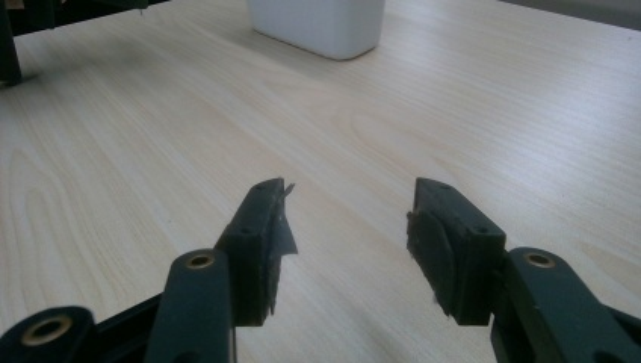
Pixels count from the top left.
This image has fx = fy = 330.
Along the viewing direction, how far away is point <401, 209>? about 0.180 m
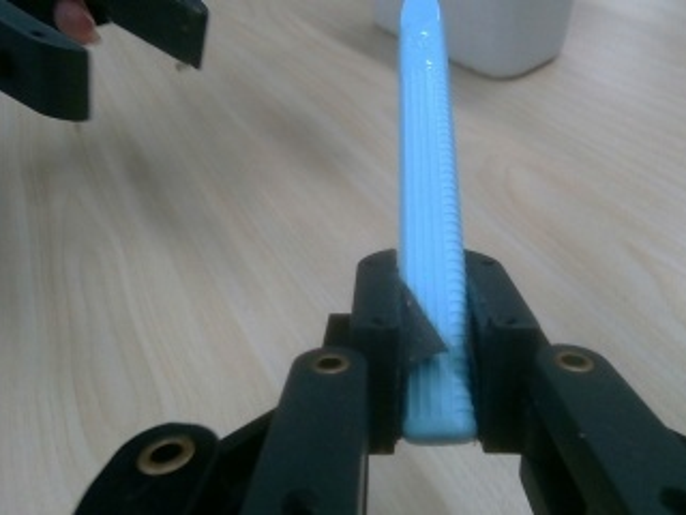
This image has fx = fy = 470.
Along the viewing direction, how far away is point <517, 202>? about 0.210 m
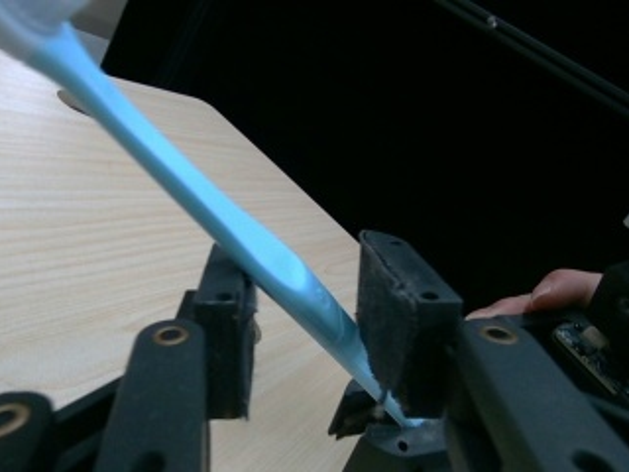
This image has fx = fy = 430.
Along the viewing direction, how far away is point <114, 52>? about 1.361 m
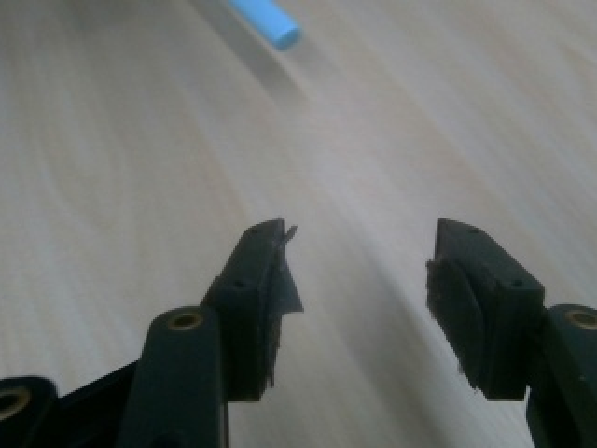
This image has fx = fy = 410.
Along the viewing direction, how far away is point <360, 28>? about 0.182 m
